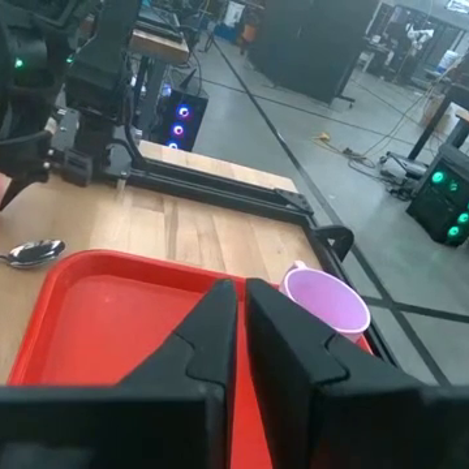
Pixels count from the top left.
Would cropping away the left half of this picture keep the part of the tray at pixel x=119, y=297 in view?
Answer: No
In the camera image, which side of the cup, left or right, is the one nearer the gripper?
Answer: Left
